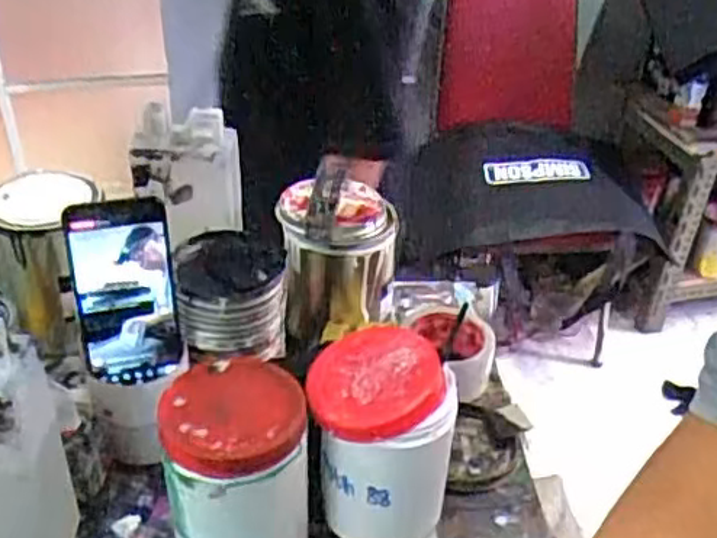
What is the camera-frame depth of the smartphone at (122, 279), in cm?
66.2
